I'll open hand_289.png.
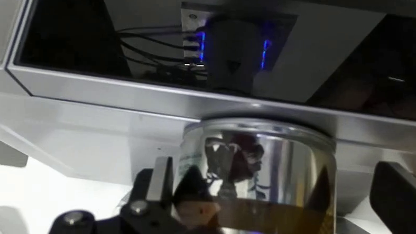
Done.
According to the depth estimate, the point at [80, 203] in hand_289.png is 41.8 centimeters from the camera.
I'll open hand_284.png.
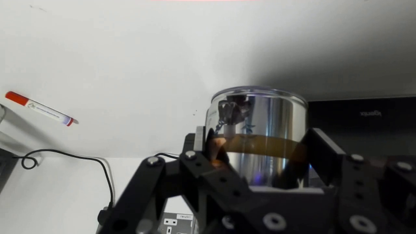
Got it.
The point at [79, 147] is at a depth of 73.2 centimeters.
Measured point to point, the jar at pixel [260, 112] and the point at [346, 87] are 27.6 centimeters apart.
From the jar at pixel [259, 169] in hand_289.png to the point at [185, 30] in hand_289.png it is 6.2 centimeters.
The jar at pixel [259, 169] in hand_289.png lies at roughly 14.2 centimeters from the camera.
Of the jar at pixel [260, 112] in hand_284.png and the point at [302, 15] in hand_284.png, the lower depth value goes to the jar at pixel [260, 112] in hand_284.png.
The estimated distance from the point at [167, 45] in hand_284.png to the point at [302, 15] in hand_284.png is 17.6 centimeters.
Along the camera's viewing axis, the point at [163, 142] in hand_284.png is 61.7 centimeters out.
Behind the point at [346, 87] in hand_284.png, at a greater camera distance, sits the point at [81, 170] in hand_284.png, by 45.8 centimeters.
